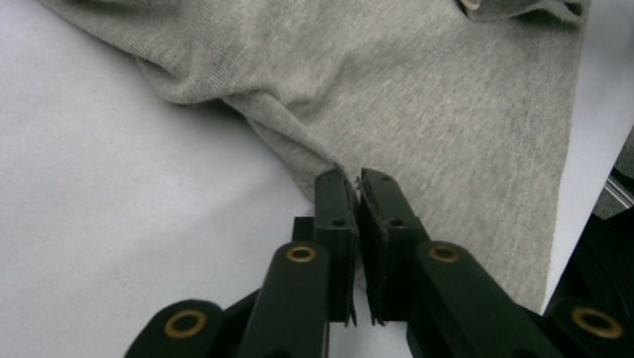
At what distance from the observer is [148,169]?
102mm

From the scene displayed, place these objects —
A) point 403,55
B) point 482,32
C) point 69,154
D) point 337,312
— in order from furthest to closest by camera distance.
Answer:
point 482,32 > point 403,55 > point 69,154 > point 337,312

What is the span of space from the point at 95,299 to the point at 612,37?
271 mm

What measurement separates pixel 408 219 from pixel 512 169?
73mm

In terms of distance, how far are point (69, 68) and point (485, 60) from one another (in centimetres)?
16.1

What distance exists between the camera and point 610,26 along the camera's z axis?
0.653 feet

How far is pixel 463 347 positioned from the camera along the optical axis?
51 millimetres

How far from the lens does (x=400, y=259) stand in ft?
0.24

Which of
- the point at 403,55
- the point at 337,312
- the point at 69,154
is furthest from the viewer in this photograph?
the point at 403,55

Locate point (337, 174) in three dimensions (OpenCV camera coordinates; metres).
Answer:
(0.006, -0.001, 0.094)

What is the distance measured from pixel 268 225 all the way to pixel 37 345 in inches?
2.44

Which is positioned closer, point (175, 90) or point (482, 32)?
point (175, 90)

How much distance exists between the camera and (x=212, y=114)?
0.11 metres

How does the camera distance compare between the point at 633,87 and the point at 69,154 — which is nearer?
the point at 69,154

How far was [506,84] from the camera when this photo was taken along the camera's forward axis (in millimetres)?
152

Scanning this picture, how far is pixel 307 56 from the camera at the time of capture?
0.359ft

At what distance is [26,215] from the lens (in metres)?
0.09

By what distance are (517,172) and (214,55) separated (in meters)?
0.11

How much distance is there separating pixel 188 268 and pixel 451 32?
14.6 centimetres

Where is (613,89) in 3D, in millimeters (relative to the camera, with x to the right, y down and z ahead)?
(153, -46, 179)

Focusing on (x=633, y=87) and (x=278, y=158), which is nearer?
(x=278, y=158)

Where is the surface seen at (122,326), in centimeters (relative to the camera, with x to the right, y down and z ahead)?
(-4.9, 3.7, 8.7)

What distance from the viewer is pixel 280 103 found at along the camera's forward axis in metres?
0.09
